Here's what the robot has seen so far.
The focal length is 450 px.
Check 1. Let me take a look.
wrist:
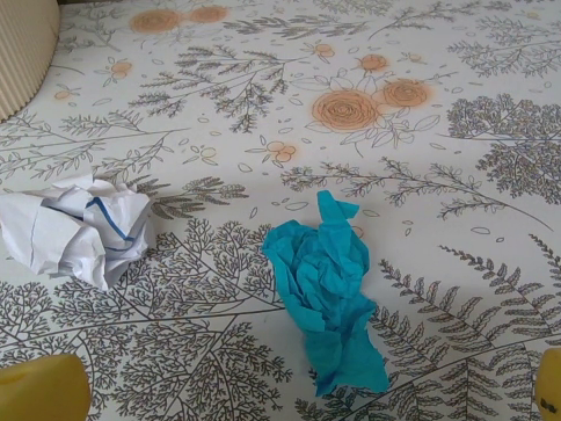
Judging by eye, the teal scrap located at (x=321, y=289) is 16.8cm from the camera.
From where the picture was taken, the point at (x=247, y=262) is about 20.2cm away.
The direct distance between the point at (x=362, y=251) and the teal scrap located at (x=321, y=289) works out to 2.4cm.
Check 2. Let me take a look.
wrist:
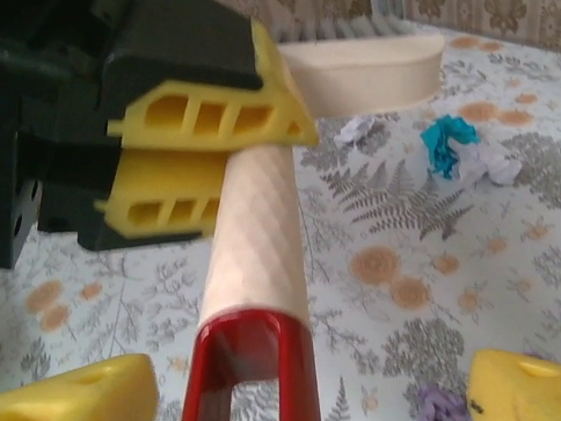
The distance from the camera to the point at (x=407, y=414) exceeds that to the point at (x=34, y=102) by 18.1cm.
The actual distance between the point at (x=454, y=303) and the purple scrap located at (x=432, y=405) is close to 8.2cm.
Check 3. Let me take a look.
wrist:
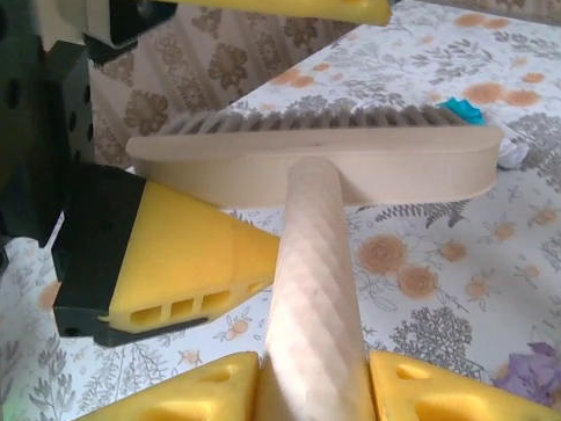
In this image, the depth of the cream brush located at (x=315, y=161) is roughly 16.8cm.
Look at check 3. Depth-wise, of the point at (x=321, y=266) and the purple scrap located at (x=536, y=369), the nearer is the point at (x=321, y=266).
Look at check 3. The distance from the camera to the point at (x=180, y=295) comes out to 14.9cm.
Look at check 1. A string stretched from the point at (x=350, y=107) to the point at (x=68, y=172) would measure 16.3cm.
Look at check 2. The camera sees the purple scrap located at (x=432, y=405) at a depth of 27.4cm.
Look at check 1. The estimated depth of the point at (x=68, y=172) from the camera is 24.6cm.
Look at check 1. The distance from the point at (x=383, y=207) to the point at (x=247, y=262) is 7.1cm.
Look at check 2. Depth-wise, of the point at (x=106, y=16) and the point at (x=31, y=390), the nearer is the point at (x=31, y=390).
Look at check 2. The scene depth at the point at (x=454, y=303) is 32.8cm.
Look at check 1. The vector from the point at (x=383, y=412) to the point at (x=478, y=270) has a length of 7.5cm.
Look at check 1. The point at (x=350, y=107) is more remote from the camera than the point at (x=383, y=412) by 11.3cm.
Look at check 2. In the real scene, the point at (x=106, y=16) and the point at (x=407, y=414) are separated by 27.3cm, point to point.
